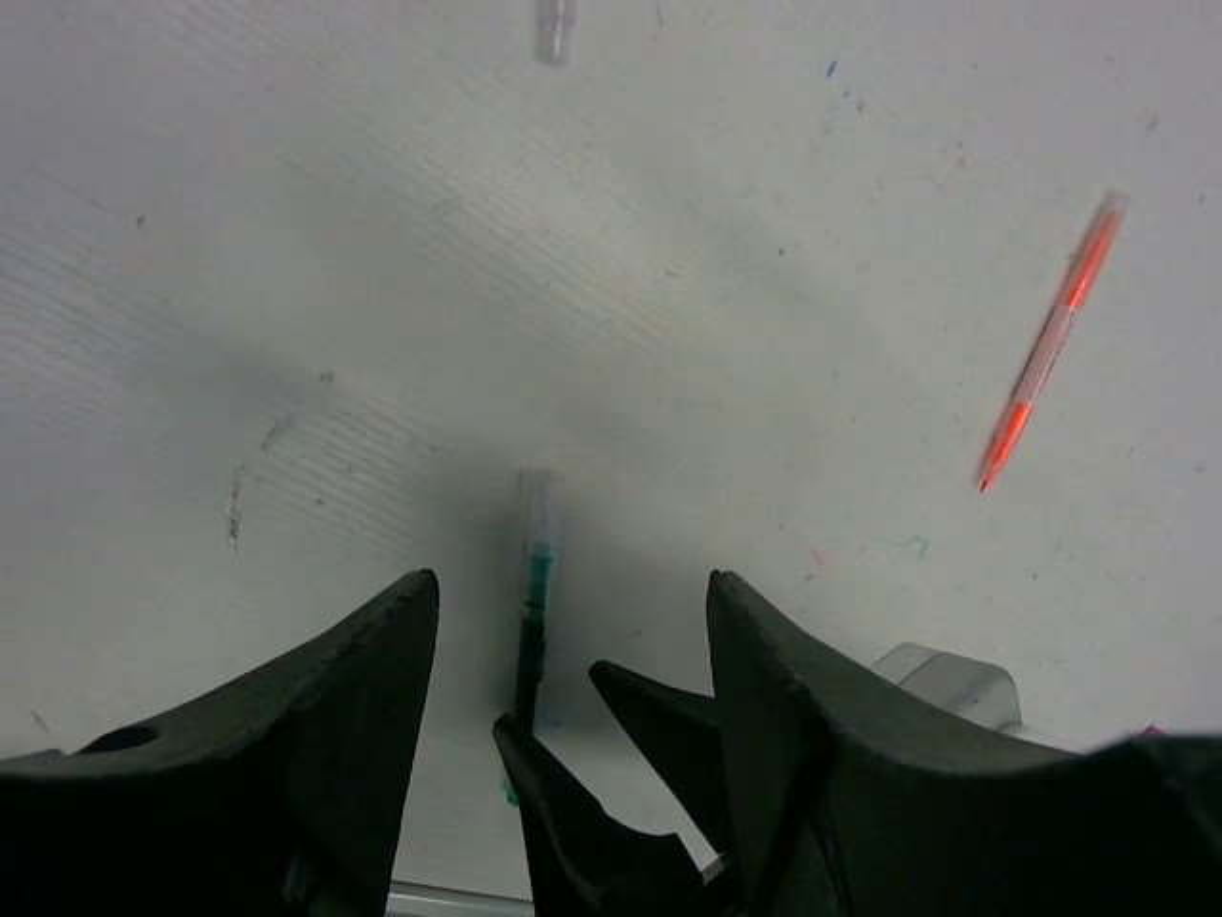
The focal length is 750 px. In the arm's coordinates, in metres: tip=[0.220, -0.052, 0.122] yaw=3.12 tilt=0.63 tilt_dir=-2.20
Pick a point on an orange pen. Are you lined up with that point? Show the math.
Orange pen: at (1089, 258)
Spot straight below the gripper: (463, 432)
Error right in the image ≈ 0.292 m
Error up in the image ≈ 0.051 m
Image right, in the arm's axes = (cos(yaw), sin(yaw)) = (cos(3.12), sin(3.12)) = (-1.000, 0.022)
Image up, in the arm's axes = (-sin(yaw), cos(yaw)) = (-0.022, -1.000)
Move = error right × image right + error up × image up = 0.292 × (-1.000, 0.022) + 0.051 × (-0.022, -1.000) = (-0.293, -0.045) m
New position = tip + move = (0.220, -0.052) + (-0.293, -0.045) = (-0.073, -0.097) m
Distance to move = √((-0.293)² + (-0.045)²) = 0.296 m
Lined up (within 0.02 m)? 0.296 ≥ 0.02, so no
